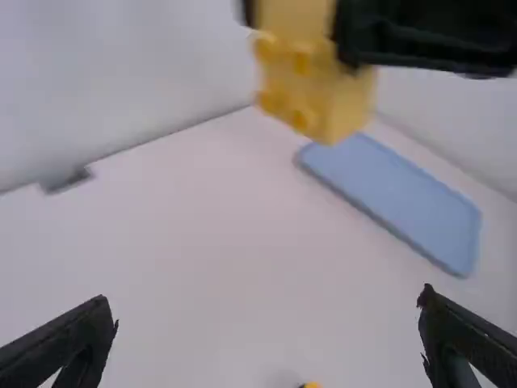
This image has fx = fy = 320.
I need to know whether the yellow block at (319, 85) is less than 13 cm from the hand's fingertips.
Yes.
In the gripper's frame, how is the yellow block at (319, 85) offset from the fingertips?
Right: 1.4 cm / up: 6.3 cm / forward: 1.7 cm.
